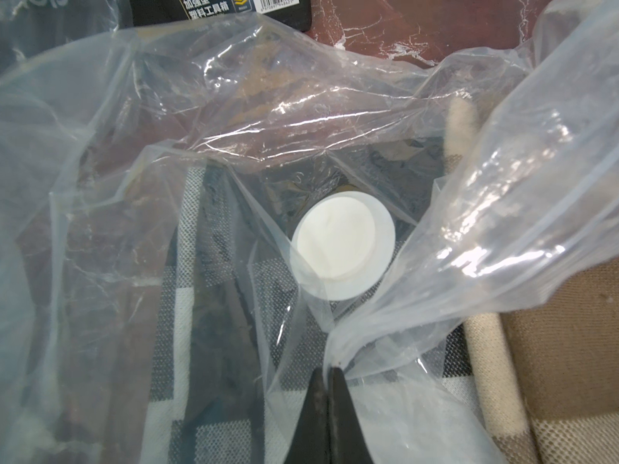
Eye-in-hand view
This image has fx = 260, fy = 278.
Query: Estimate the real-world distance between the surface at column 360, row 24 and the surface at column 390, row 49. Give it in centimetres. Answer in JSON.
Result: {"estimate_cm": 4.8}
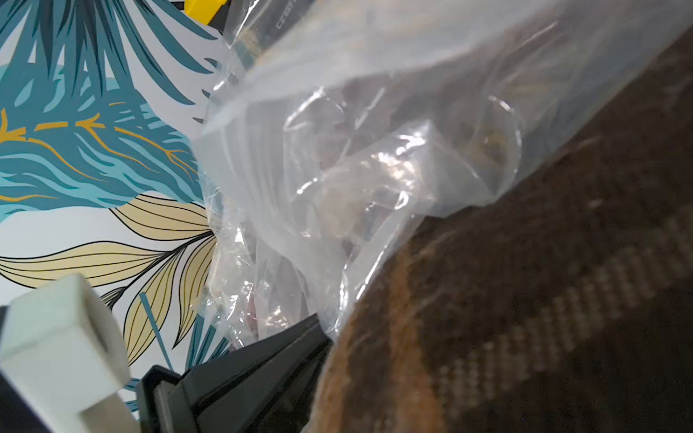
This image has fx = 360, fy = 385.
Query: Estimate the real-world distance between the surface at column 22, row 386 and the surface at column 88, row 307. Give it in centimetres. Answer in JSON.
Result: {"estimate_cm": 2.3}
